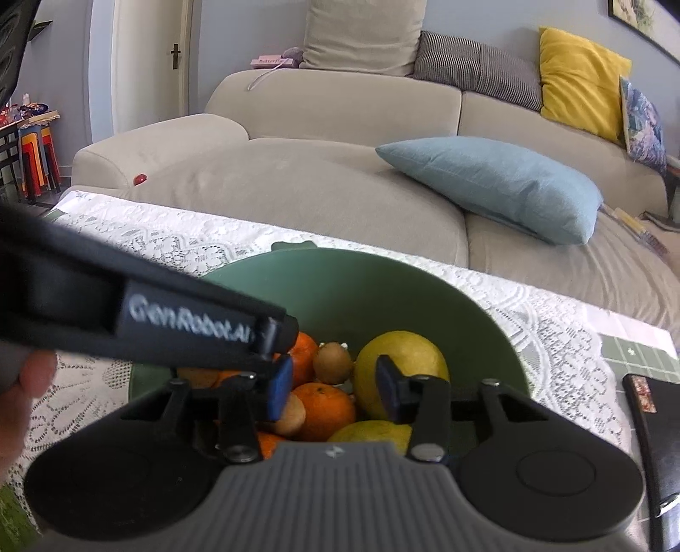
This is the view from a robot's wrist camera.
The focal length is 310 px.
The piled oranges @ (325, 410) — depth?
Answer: Depth: 16.8 cm.
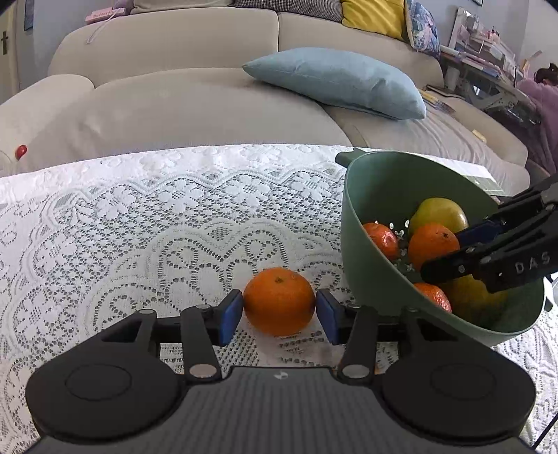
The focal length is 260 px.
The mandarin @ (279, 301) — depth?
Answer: Depth: 13.6 cm.
